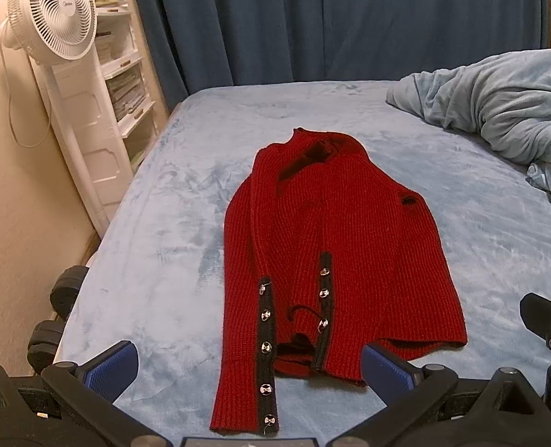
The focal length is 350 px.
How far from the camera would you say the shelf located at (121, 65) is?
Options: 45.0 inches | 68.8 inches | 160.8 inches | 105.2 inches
45.0 inches

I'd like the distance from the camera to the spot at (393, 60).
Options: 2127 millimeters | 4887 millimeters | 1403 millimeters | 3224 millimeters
1403 millimeters

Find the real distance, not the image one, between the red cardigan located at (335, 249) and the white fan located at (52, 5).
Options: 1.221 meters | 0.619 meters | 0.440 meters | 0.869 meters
0.869 meters

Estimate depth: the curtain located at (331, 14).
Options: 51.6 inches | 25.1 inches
51.6 inches

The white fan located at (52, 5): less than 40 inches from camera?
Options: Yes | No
Yes

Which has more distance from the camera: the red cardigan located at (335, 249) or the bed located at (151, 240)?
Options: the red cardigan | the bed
the bed

